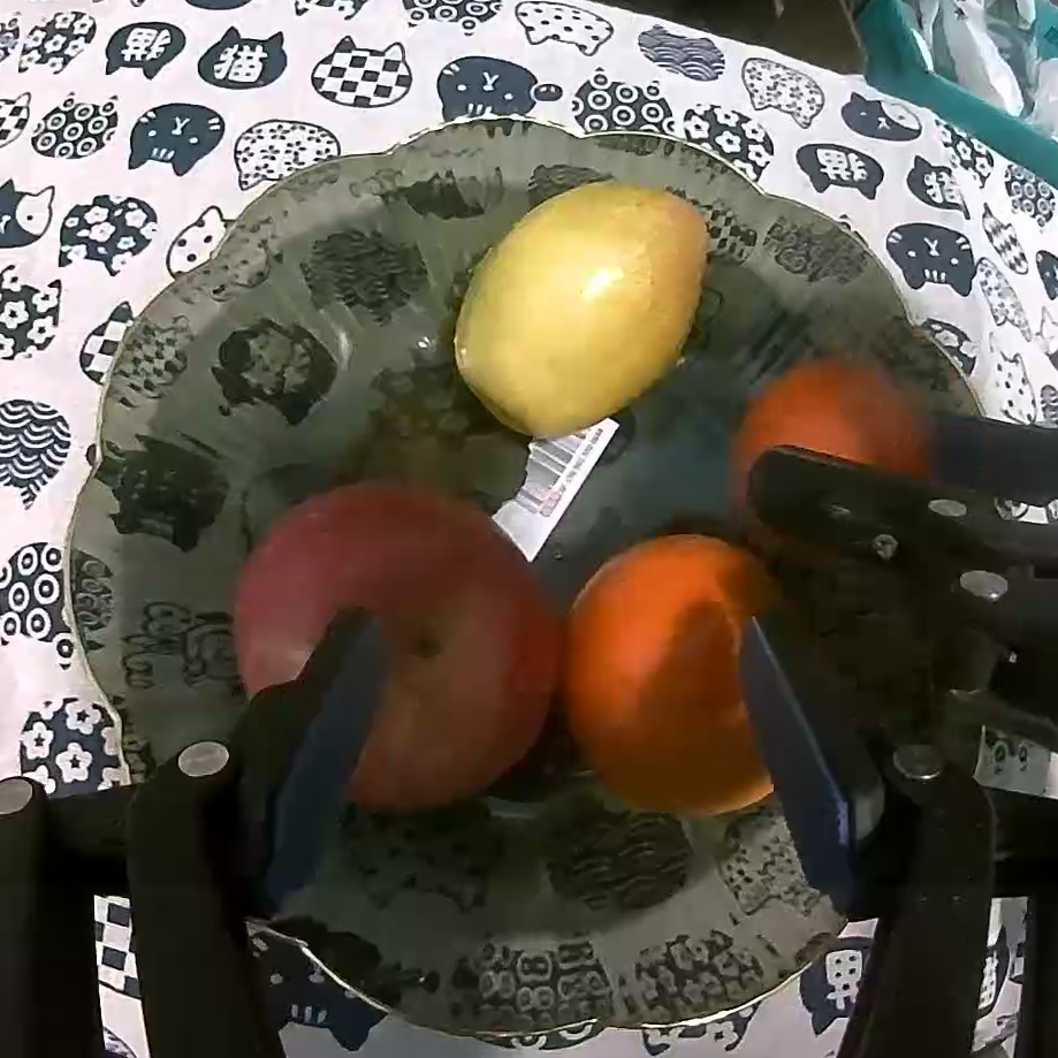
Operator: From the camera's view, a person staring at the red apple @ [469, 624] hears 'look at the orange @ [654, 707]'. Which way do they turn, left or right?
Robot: right
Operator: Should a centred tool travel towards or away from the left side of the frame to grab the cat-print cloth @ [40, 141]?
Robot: towards
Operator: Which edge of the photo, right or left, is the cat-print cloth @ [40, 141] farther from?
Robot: right
